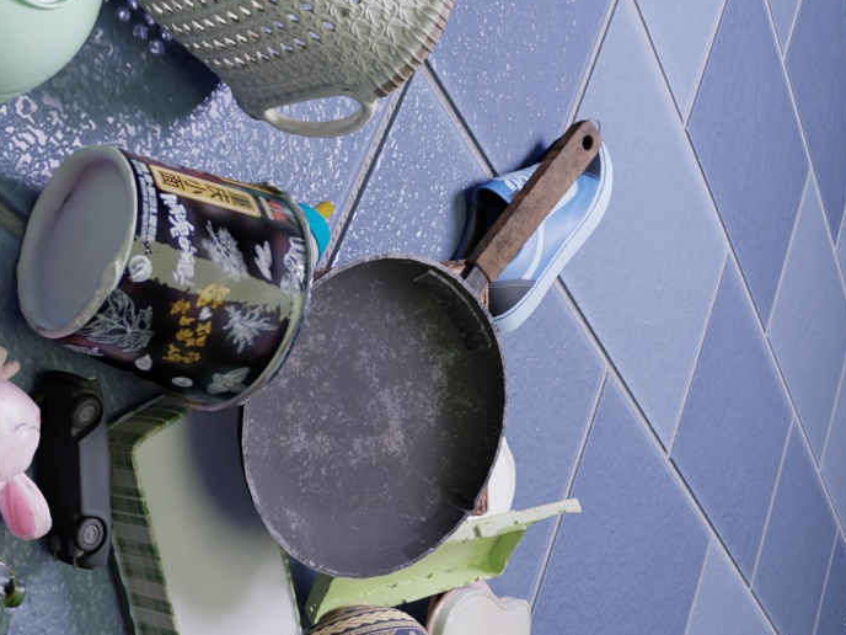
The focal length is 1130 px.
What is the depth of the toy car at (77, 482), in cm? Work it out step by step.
Opposite edges: (69, 372), (73, 565)
Physical size across the view ≈ 10.8 cm
Size in the image = √((73 − 69)² + (565 − 372)²) = 193 px
Depth = focal length × physical size / size in the image = 1130 × 10.8 / 193 = 63.2 cm
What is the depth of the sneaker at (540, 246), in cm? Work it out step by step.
Opposite edges: (608, 151), (489, 309)
Physical size across the view ≈ 17.6 cm
Size in the image = √((608 − 489)² + (309 − 151)²) = 198 px
Depth = focal length × physical size / size in the image = 1130 × 17.6 / 198 = 100.4 cm
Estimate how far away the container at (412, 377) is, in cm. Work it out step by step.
Opposite edges: (401, 256), (402, 518)
Physical size across the view ≈ 18.8 cm
Size in the image = √((402 − 401)² + (518 − 256)²) = 262 px
Depth = focal length × physical size / size in the image = 1130 × 18.8 / 262 = 81.1 cm
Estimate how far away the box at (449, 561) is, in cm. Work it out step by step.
Opposite edges: (306, 603), (578, 513)
Physical size across the view ≈ 21.6 cm
Size in the image = √((578 − 306)² + (603 − 513)²) = 287 px
Depth = focal length × physical size / size in the image = 1130 × 21.6 / 287 = 85.0 cm
